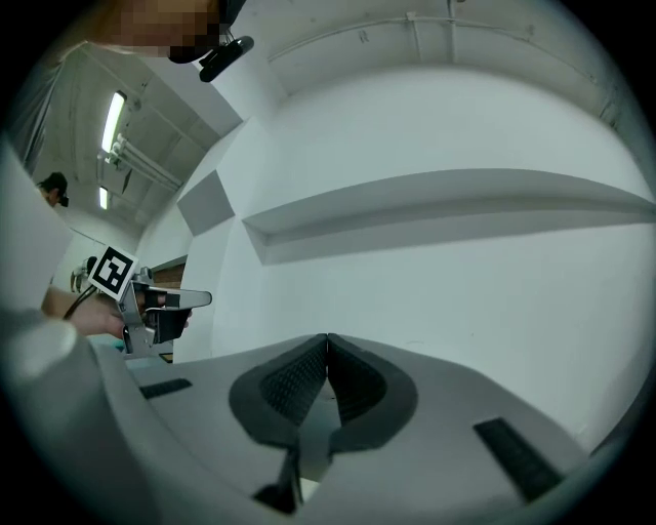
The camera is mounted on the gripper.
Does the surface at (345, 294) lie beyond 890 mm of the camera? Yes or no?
No
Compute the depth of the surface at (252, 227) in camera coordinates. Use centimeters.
60.8 cm
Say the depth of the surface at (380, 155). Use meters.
0.412 m
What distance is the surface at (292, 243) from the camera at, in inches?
24.7 in
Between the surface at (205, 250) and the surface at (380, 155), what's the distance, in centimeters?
75.0 cm
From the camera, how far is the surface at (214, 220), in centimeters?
57.2 cm
